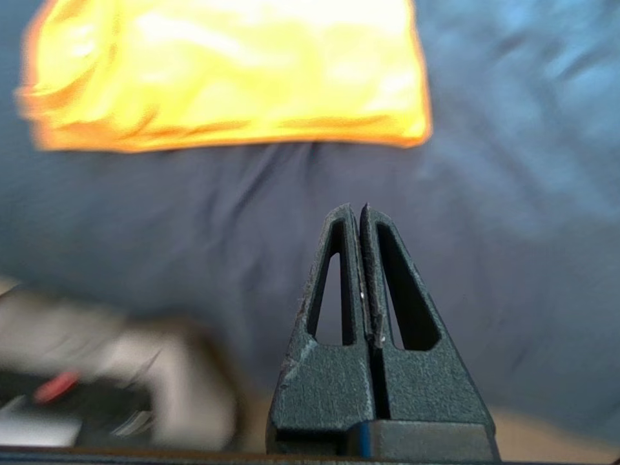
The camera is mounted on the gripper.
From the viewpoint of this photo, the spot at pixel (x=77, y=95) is 31 centimeters away.
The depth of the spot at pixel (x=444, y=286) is 30 centimeters.
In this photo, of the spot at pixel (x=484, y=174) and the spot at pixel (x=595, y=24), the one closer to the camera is the spot at pixel (x=484, y=174).
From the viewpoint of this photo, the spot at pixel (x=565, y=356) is 28 centimeters away.
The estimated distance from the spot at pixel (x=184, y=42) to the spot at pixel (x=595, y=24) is 38 centimeters.
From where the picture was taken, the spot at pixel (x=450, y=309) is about 30 centimeters away.
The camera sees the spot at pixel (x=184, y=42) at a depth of 31 centimeters.
